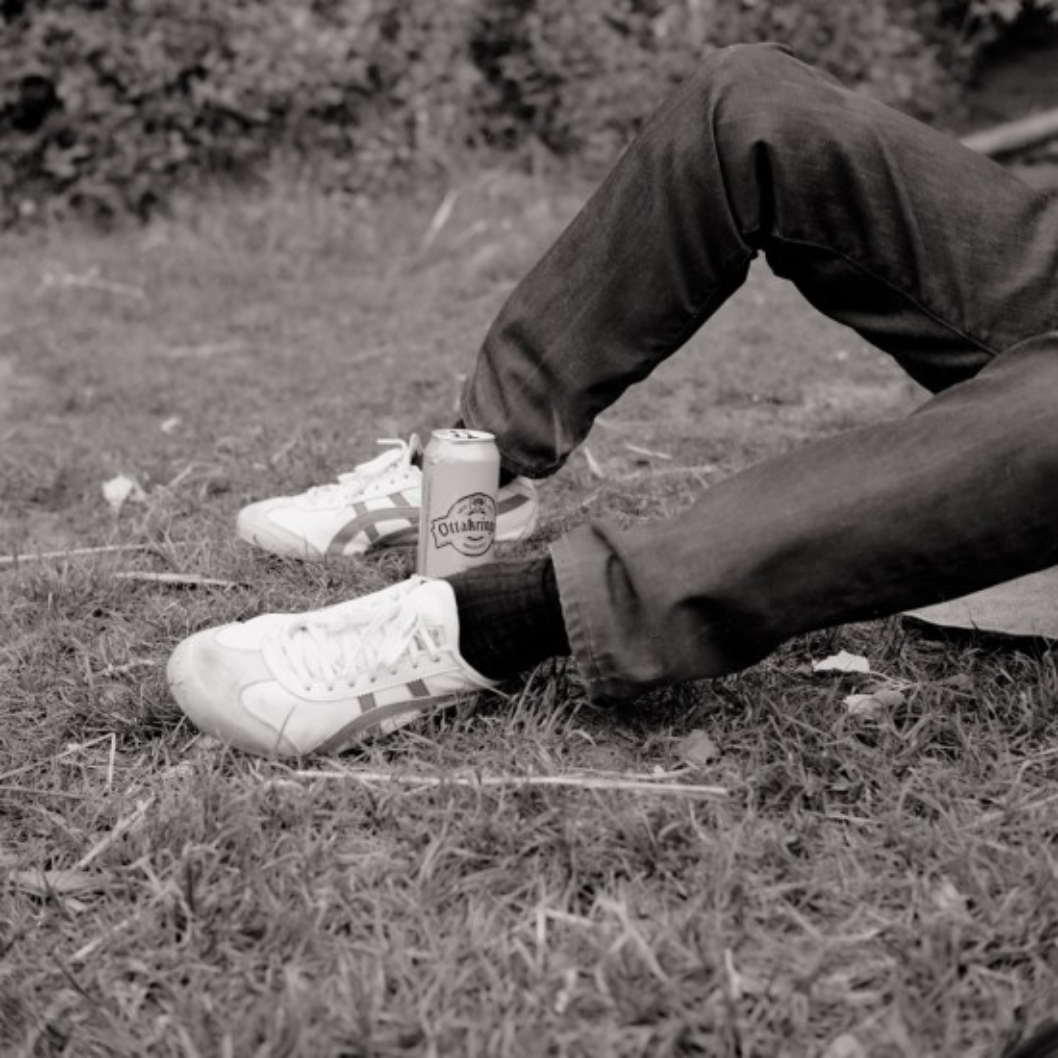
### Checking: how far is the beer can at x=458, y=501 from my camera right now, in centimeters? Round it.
178 cm

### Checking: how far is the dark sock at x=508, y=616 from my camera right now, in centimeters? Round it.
155 cm

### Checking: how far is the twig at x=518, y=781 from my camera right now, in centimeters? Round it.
152 cm

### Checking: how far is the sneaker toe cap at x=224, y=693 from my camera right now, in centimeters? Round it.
158 cm

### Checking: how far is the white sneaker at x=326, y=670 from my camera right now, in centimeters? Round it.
159 cm

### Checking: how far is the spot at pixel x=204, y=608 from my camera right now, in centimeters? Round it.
191 cm

